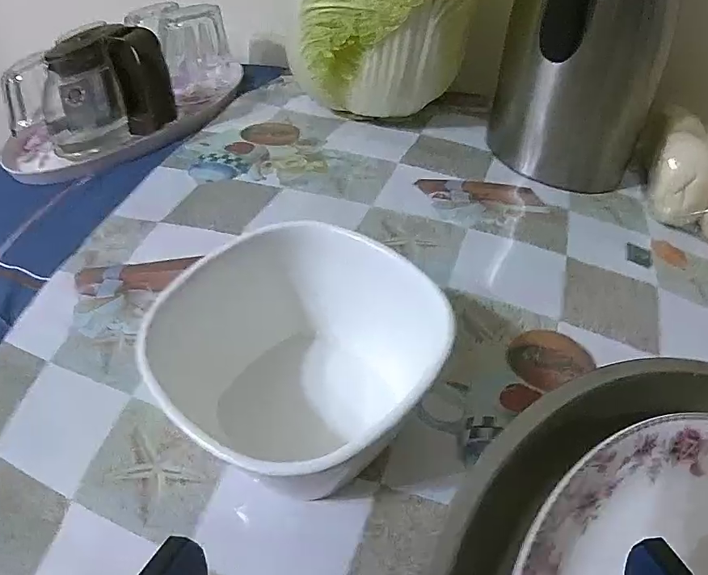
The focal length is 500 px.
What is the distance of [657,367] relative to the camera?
0.171m

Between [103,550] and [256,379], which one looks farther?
[256,379]

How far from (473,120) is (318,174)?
17.8 cm

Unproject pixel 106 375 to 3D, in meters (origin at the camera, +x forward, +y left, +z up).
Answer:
(0.242, 0.135, -0.041)

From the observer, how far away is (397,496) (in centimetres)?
19.6

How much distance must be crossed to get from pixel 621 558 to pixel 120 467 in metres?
0.220

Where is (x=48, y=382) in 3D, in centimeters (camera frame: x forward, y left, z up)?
(23.9, 17.4, -4.3)

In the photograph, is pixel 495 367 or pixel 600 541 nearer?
pixel 600 541

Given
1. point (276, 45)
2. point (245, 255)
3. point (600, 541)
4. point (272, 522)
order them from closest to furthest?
point (600, 541)
point (272, 522)
point (245, 255)
point (276, 45)

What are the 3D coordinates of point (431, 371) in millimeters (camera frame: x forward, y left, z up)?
(166, -27, -29)

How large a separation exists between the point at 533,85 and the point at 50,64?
0.407 meters

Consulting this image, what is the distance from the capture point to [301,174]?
369 mm

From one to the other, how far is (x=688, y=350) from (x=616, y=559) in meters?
0.169

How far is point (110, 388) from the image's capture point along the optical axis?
23.5cm

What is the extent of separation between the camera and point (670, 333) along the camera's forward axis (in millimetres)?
262

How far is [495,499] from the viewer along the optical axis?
13.8 cm

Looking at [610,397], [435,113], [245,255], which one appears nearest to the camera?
[610,397]

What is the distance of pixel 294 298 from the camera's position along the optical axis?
243 millimetres

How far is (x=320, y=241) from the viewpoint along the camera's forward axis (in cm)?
22.4

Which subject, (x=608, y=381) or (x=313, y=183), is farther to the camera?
(x=313, y=183)

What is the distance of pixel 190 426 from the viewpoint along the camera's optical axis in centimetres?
15.1

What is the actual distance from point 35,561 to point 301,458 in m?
0.140

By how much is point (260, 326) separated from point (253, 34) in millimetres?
446
